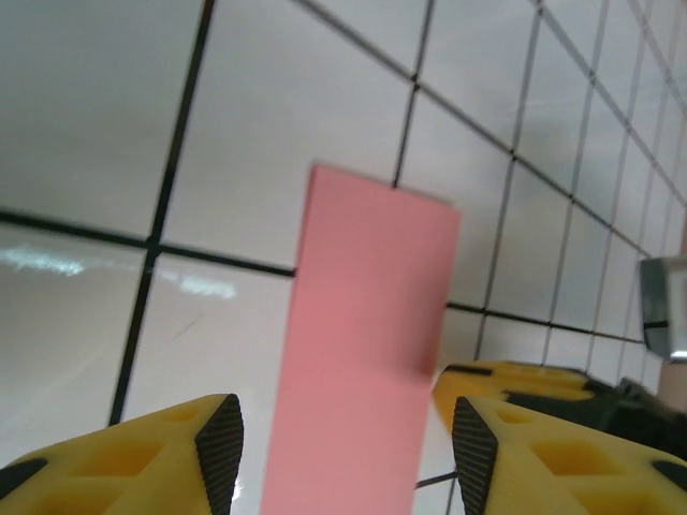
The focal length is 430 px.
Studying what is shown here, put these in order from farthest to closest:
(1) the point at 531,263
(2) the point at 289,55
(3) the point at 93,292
(1) the point at 531,263
(2) the point at 289,55
(3) the point at 93,292

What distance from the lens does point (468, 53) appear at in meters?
0.226

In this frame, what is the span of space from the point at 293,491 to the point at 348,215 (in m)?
0.118

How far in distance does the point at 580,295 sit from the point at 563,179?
4.27 inches

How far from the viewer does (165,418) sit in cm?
7.8

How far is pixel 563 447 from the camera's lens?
0.071m

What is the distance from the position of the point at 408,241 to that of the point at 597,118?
256 millimetres

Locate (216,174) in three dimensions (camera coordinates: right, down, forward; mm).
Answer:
(-42, -29, 141)

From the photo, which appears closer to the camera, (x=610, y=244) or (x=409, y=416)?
(x=409, y=416)

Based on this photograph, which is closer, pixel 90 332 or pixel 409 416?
pixel 90 332

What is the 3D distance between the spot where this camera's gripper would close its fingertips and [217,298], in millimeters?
71

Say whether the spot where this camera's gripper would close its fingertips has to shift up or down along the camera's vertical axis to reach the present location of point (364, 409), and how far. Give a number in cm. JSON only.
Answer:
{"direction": "down", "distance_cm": 3.6}

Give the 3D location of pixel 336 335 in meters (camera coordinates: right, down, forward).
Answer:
(-0.002, 0.032, 0.183)

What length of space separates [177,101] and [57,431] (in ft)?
0.336

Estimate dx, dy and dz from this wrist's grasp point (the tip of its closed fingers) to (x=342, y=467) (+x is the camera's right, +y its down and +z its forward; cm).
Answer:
(-0.1, 6.0, 9.9)

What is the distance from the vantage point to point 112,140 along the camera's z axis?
0.394ft

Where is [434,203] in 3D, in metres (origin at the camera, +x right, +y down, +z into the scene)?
(0.048, -0.029, 0.219)

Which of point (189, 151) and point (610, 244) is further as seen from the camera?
point (610, 244)

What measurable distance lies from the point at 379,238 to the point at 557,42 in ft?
0.714

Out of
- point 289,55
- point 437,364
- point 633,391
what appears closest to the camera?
point 289,55

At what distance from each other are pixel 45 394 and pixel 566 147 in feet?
1.125

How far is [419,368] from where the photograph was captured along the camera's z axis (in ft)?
0.732

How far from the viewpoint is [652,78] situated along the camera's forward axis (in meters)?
0.436

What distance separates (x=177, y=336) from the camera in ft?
0.452

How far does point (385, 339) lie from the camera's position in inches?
8.02

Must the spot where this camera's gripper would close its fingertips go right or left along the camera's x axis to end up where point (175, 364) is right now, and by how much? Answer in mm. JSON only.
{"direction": "left", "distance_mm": 56}

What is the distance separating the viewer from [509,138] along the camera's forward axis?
0.262 metres
